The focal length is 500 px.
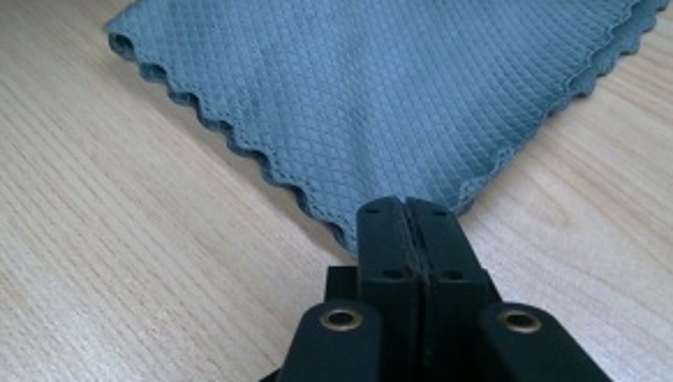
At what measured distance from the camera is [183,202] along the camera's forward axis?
5.18 inches

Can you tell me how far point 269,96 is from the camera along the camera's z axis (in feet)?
0.446

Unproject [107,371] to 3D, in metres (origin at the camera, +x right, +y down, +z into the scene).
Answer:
(-0.049, 0.039, 0.108)

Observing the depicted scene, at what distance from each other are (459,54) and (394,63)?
22 millimetres

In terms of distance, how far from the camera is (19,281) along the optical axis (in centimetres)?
12.0

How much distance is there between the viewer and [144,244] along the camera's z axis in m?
0.125

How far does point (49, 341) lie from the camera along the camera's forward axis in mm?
112

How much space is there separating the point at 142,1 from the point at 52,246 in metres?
0.077

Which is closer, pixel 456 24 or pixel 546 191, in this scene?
pixel 546 191

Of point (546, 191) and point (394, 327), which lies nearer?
point (394, 327)

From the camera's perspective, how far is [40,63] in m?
0.160

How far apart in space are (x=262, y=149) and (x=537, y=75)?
0.086m

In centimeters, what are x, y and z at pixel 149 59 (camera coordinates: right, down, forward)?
(-5.3, -3.7, 14.7)

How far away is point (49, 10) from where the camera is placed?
0.173 m

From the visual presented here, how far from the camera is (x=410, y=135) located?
0.128 m

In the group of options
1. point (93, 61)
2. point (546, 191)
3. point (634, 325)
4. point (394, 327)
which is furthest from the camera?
point (93, 61)

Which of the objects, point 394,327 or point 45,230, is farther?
point 45,230

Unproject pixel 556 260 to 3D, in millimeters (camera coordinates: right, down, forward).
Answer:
(54, 17, 119)

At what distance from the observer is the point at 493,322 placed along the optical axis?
6.6cm

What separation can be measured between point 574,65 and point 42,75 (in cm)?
16.1

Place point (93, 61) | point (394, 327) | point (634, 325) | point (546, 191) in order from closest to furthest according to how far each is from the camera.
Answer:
1. point (394, 327)
2. point (634, 325)
3. point (546, 191)
4. point (93, 61)
